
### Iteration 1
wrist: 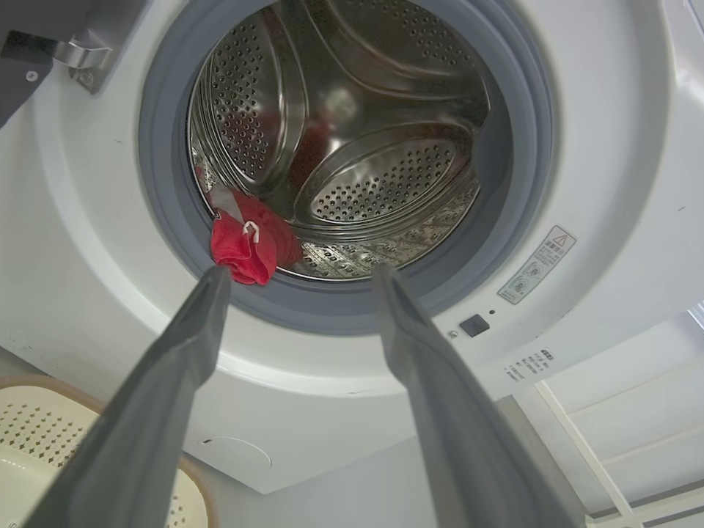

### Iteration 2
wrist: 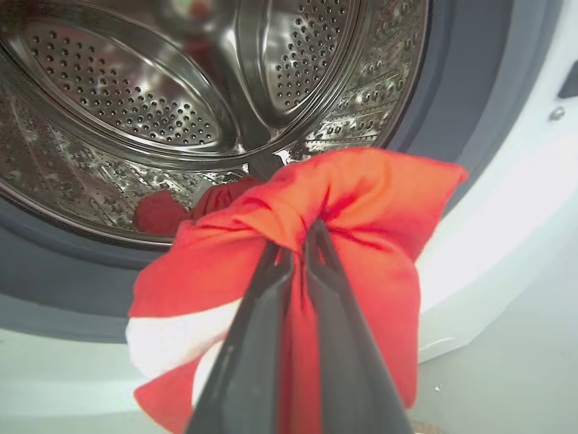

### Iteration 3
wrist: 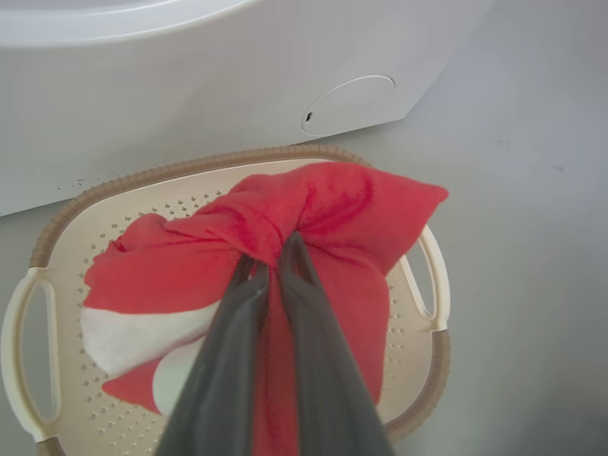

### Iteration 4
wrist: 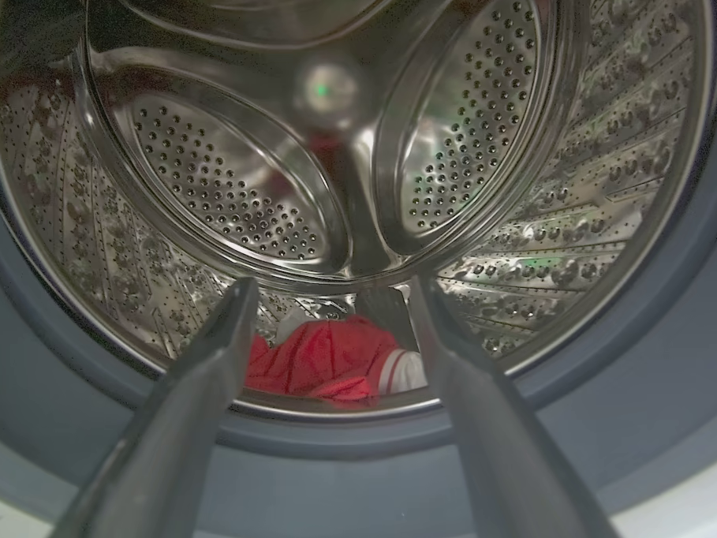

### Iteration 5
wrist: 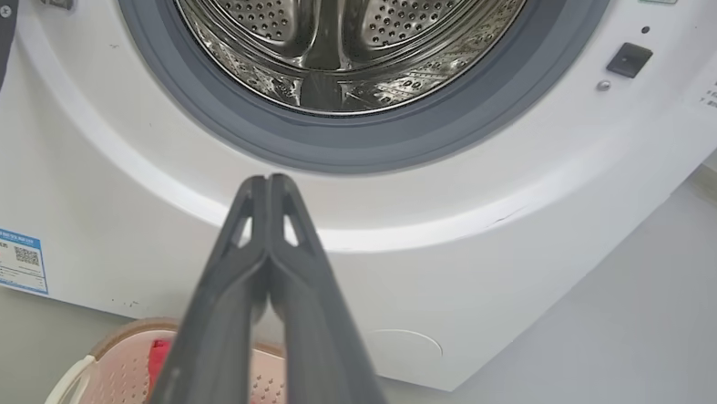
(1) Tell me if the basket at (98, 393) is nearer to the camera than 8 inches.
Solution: No.
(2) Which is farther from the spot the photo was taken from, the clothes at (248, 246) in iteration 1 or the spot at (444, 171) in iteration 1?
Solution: The spot at (444, 171) in iteration 1, it's more distant.
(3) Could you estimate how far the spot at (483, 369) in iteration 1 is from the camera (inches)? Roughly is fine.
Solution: The depth is 16 inches.
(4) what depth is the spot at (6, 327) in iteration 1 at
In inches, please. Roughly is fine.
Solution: The camera is 15 inches from the spot at (6, 327) in iteration 1.
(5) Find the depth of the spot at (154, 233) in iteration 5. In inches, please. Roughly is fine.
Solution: It's roughly 17 inches from the lens.
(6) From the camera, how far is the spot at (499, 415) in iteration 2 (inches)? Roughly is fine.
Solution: I'd estimate 17 inches.
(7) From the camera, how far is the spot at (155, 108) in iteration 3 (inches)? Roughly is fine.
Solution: The spot at (155, 108) in iteration 3 sits about 10 inches away.
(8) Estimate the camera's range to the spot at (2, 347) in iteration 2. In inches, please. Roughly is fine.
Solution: About 8 inches.
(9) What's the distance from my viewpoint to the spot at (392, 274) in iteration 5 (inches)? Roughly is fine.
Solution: Close to 19 inches.
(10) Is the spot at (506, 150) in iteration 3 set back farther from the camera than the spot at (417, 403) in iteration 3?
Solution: Yes.
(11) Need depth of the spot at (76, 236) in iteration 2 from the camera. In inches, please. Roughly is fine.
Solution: 10 inches or so.
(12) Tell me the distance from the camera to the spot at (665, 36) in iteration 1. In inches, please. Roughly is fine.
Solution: Estimated at 9 inches.
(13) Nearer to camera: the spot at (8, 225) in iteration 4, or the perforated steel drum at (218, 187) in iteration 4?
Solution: The spot at (8, 225) in iteration 4, by the look of it.
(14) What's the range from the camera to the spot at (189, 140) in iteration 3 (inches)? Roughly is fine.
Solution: Around 13 inches.
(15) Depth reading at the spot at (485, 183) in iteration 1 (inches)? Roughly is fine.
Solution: It's about 14 inches away.
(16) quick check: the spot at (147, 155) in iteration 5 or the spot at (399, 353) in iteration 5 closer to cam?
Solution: The nearer one is the spot at (147, 155) in iteration 5.
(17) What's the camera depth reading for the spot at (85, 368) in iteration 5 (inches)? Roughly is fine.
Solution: The depth is 14 inches.
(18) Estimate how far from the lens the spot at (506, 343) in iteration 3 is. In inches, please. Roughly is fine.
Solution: Looks like 16 inches.
